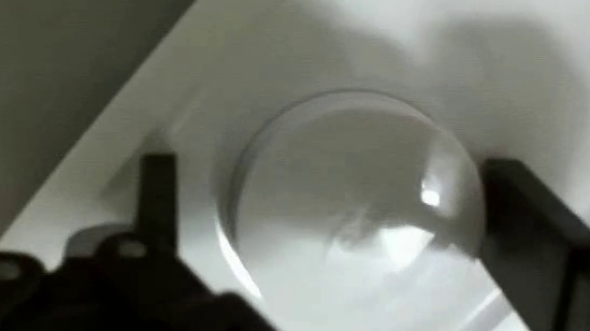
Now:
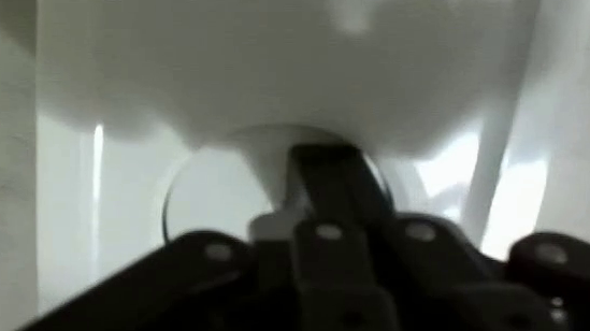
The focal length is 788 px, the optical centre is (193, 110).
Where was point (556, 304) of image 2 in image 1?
on the gripper
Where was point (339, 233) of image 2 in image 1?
on the gripper
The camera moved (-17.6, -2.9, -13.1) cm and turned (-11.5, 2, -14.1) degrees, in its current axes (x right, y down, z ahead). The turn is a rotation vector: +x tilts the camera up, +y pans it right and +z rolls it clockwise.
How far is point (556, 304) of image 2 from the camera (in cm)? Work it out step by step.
Match in image 1: it moves with the camera, so can't triangulate
Depth: about 11.5 cm
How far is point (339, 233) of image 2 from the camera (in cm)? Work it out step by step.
Match in image 1: it moves with the camera, so can't triangulate
Depth: about 12.6 cm
